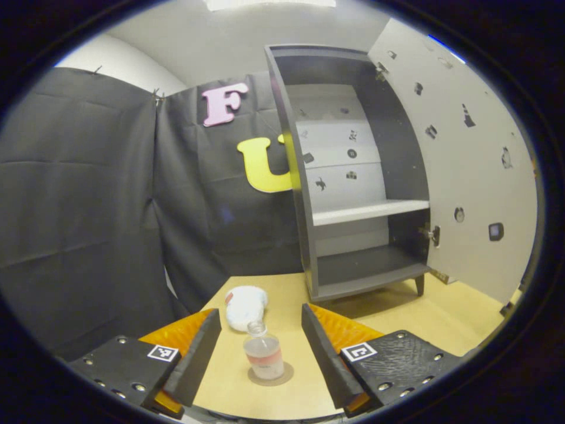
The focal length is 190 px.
- closest to lens, the dark grey cabinet near (350, 176) or pixel (232, 98): The dark grey cabinet near (350, 176)
- distance from camera to the bottle near (263, 354): 22.4 centimeters
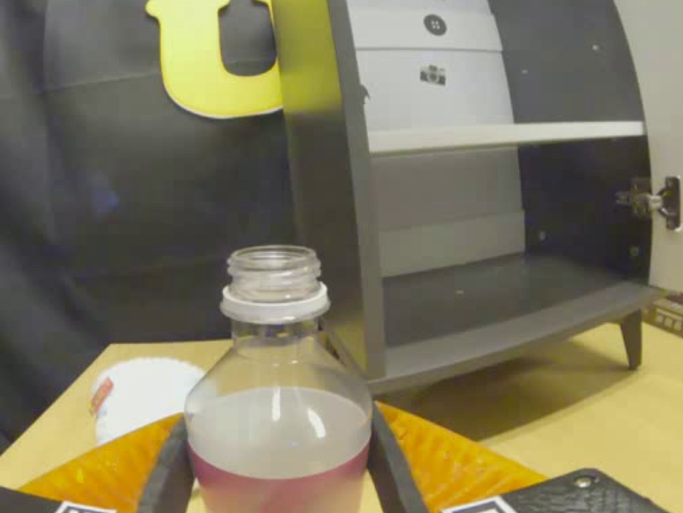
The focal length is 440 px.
- closest to lens, pixel (23, 473) or pixel (505, 215): Pixel (23, 473)
- distance from camera to the grey cabinet near (456, 110): 61.4 centimeters
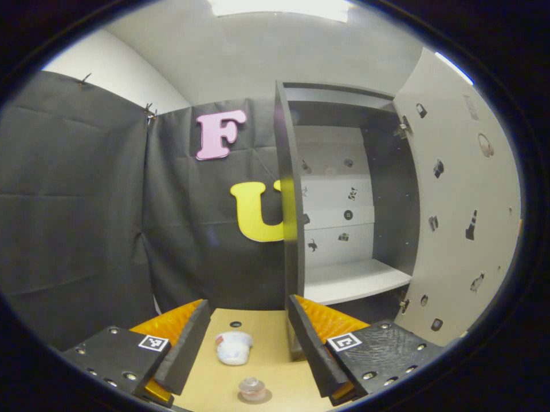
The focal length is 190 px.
- closest to lens, the light wooden table near (272, 343) or pixel (254, 248): The light wooden table near (272, 343)
- distance from camera to the tall dark-grey cabinet near (336, 189): 67.7 centimeters
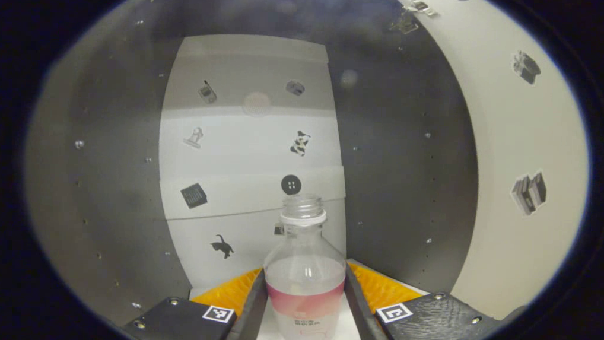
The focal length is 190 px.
- closest to lens, pixel (261, 60) or pixel (207, 114): Pixel (207, 114)
- distance from camera to pixel (251, 38): 34.1 centimeters
